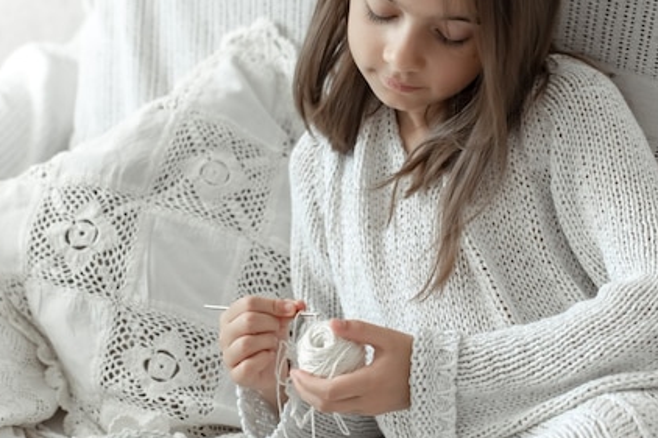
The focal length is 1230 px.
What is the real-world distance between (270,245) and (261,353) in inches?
9.6

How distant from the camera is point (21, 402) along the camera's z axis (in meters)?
1.40

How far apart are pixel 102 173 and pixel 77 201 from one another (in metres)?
0.04

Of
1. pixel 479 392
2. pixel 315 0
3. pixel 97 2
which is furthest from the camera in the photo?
pixel 97 2

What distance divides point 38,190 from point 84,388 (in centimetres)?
24

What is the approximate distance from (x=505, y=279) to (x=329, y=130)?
0.26 meters

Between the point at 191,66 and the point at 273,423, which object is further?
the point at 191,66

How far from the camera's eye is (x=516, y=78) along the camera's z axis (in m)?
1.22

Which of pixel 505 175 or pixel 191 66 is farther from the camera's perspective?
pixel 191 66

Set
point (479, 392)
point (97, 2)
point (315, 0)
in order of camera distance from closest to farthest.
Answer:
point (479, 392) < point (315, 0) < point (97, 2)

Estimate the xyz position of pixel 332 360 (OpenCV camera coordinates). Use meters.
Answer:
(0.00, 0.13, 1.14)

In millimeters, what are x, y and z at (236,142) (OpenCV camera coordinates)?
(-115, -95, 1518)

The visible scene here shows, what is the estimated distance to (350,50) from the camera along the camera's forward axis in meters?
1.32

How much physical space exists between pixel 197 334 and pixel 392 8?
47 centimetres

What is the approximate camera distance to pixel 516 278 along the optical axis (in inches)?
50.3

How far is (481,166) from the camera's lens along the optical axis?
123 cm

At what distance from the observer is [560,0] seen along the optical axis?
1.24 meters

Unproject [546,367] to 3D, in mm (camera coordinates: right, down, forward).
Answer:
(204, 139, 1160)

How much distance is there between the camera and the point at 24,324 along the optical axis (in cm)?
146

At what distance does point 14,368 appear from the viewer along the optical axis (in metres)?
1.42

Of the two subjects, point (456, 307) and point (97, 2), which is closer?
point (456, 307)

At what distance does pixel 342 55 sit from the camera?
4.45 feet

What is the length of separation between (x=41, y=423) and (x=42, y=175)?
0.30 metres
